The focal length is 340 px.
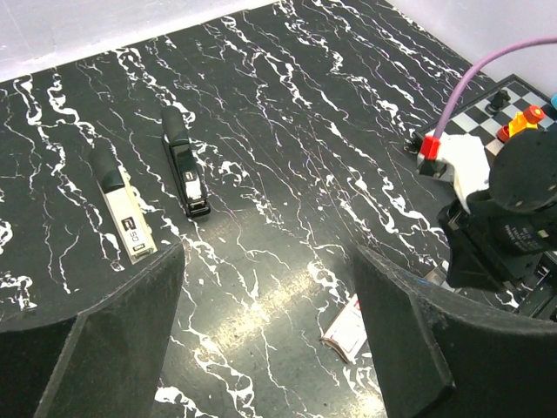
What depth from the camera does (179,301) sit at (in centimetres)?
39.1

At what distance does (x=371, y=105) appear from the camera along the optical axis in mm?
598

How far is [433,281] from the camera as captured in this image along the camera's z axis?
438 mm

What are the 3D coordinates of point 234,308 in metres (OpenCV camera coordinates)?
(-0.043, 0.112, 0.394)

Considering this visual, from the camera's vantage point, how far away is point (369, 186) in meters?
0.508

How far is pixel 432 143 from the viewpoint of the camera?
310mm

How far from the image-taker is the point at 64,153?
47.1 cm

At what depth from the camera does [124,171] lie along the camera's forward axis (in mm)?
468

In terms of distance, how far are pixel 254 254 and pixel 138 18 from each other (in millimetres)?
479

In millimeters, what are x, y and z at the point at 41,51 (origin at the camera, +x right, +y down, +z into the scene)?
(-372, -258, 542)

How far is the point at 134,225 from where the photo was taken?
388mm

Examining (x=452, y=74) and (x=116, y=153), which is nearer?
(x=116, y=153)

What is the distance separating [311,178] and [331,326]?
0.213 metres

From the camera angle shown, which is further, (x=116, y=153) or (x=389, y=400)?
(x=116, y=153)

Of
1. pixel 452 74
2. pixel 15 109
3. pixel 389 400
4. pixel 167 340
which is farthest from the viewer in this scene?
pixel 452 74

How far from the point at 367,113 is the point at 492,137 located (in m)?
0.210

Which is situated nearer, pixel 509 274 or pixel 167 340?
pixel 167 340

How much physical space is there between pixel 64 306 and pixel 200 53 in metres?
0.618

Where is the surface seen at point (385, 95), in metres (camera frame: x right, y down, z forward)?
(0.205, -0.212, 0.617)

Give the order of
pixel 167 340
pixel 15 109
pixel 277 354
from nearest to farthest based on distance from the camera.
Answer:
pixel 167 340, pixel 277 354, pixel 15 109

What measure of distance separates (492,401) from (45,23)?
0.682 m

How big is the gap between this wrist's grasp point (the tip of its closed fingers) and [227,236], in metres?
0.296

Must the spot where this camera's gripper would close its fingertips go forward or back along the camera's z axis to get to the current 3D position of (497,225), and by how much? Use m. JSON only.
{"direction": "forward", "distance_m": 0.155}

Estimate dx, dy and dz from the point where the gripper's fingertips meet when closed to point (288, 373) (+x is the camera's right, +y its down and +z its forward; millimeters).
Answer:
(20, 156, 218)

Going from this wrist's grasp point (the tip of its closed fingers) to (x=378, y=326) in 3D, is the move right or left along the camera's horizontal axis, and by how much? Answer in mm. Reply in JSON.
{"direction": "right", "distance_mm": 38}

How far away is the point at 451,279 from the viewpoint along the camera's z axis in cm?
39.1

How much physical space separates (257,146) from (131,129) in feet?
0.620
